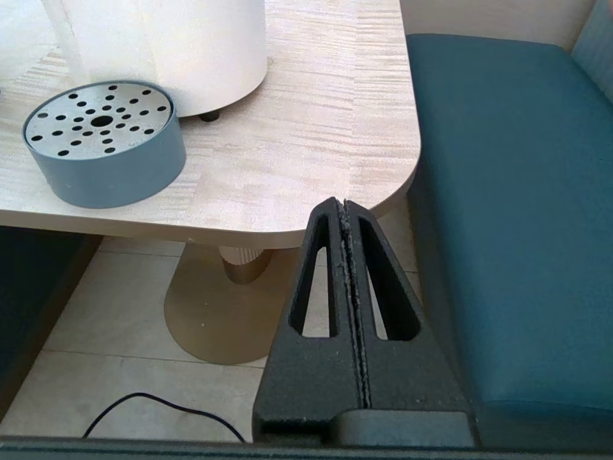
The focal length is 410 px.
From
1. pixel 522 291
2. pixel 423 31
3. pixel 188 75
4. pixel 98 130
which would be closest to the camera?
pixel 98 130

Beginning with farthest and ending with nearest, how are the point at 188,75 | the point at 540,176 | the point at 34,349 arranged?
the point at 34,349, the point at 540,176, the point at 188,75

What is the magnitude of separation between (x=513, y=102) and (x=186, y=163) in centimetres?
90.7

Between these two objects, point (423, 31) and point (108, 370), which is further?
point (423, 31)

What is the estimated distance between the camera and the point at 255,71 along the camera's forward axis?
0.430 meters

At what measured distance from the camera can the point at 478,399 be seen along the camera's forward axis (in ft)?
1.843

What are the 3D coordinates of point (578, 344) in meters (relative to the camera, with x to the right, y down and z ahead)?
(0.380, 0.160, 0.571)

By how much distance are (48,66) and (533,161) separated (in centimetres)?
86.9

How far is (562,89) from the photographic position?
3.405 feet

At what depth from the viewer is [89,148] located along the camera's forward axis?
12.21 inches

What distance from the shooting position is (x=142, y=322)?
1074 mm

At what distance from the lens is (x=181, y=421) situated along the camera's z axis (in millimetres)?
911

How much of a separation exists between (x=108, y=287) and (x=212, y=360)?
39.4cm

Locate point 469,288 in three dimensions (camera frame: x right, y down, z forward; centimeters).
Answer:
(26.0, 9.3, 65.7)

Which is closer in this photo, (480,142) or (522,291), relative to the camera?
(522,291)

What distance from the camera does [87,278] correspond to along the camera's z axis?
3.840 ft

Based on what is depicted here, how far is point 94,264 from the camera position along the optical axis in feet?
3.959

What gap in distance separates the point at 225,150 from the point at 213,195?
0.205 feet

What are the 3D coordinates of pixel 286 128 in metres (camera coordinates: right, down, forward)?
(-0.021, -0.104, 0.419)

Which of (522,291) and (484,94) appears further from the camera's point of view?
(484,94)

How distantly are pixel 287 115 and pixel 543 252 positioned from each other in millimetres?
508

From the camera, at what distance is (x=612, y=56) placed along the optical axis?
1.034 metres

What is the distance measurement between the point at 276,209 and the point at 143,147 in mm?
115
